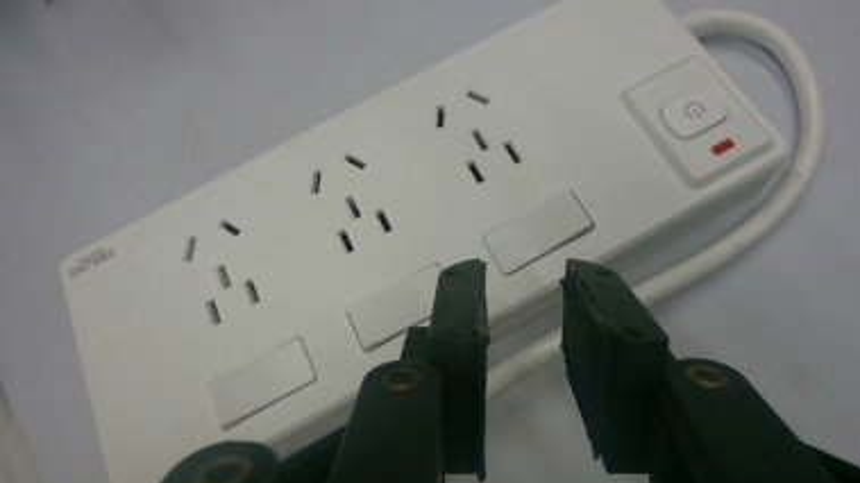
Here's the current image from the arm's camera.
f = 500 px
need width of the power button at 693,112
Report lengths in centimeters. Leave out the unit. 1.8
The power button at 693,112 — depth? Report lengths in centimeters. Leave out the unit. 14.4
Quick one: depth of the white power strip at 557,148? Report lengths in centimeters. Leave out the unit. 14.9
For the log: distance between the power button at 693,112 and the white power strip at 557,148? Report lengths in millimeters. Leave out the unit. 41
